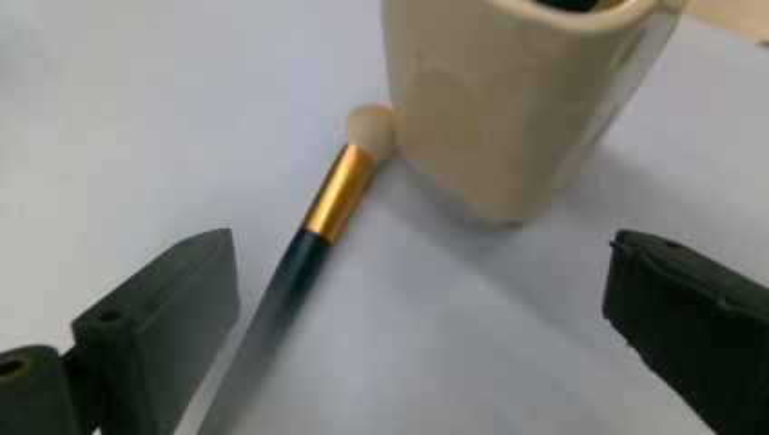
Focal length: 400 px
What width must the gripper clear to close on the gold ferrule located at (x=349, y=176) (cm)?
1.7 cm.

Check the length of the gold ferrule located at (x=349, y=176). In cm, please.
4.5 cm.

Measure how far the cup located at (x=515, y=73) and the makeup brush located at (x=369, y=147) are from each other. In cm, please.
9.4 cm.

